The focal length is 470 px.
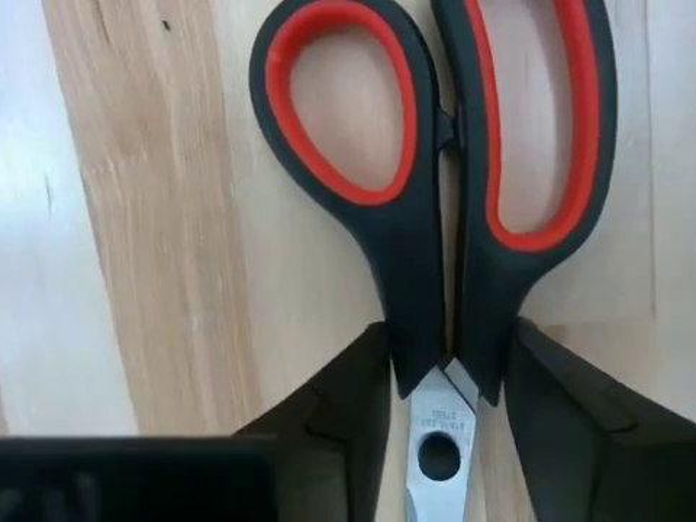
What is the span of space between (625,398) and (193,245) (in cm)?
10.0

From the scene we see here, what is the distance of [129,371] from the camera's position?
13.0cm

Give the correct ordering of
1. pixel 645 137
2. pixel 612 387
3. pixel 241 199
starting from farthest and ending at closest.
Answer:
pixel 241 199
pixel 645 137
pixel 612 387

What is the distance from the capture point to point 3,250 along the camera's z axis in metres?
0.132

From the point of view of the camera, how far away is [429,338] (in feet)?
0.328

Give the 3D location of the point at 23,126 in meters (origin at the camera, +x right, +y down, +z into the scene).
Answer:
(-0.081, -0.034, 0.126)

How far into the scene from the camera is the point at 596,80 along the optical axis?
86 millimetres

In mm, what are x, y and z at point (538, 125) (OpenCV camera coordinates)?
(42, -30, 99)

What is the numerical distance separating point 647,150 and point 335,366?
3.24 inches

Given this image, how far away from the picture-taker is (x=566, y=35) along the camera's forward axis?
89 millimetres

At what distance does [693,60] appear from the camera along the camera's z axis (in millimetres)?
93

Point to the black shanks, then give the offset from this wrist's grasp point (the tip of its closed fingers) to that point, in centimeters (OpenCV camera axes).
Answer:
[419, 342], offset (-0.7, -0.1, -0.7)

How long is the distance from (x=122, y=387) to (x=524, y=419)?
0.340ft

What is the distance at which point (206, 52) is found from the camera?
0.114 metres

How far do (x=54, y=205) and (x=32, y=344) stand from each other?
0.039 meters

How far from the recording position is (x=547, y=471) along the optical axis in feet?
0.245

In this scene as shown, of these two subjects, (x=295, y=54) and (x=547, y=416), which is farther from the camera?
(x=295, y=54)

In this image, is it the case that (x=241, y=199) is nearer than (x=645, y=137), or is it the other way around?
(x=645, y=137)
